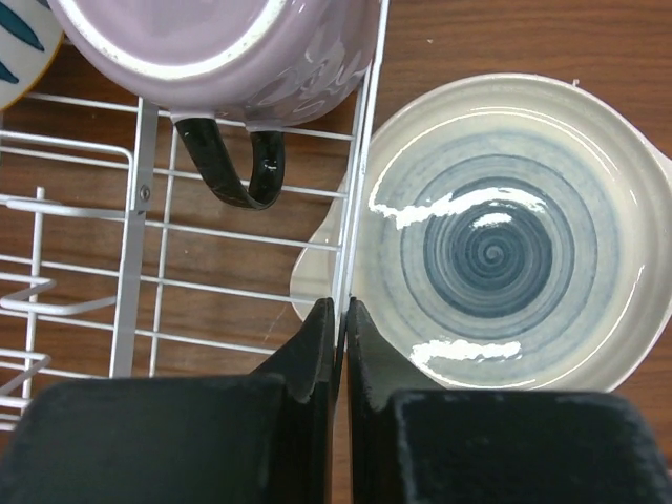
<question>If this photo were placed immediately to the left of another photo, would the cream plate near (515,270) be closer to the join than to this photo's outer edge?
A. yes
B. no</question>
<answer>A</answer>
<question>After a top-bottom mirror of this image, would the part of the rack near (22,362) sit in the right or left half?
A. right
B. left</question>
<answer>B</answer>
